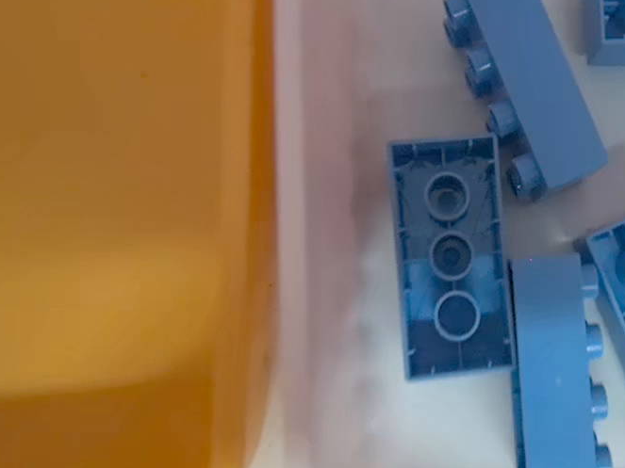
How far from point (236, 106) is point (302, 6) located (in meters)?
0.025

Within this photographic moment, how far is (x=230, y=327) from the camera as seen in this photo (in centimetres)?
14.4

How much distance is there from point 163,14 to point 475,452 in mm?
161

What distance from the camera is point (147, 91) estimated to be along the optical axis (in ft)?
0.723

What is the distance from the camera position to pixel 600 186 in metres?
0.189

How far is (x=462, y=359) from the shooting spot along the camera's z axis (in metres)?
0.175

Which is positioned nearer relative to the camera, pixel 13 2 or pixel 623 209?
pixel 623 209

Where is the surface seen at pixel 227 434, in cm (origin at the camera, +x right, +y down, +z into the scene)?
(-1.5, 3.9, 14.3)

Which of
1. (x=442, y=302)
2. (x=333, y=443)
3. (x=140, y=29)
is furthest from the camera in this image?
(x=140, y=29)

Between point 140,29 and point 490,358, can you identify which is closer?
point 490,358

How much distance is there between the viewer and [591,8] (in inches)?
7.01

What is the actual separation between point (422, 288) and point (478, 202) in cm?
2.8

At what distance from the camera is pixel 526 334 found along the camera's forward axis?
16.2 cm

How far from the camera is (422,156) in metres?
0.181

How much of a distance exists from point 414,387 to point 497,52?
97 mm

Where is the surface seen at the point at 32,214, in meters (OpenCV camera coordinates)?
(-0.078, -0.006, 0.225)

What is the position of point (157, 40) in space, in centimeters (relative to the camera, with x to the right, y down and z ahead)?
(-4.4, -5.6, 22.1)

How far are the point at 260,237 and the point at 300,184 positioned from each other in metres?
0.015

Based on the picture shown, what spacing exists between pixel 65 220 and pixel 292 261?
105mm

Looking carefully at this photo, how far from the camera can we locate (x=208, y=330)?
0.691 feet

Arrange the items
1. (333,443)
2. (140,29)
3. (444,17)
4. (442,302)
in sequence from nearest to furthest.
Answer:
(333,443) < (442,302) < (444,17) < (140,29)

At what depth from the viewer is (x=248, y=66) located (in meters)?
0.147

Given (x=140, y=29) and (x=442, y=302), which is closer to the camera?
(x=442, y=302)
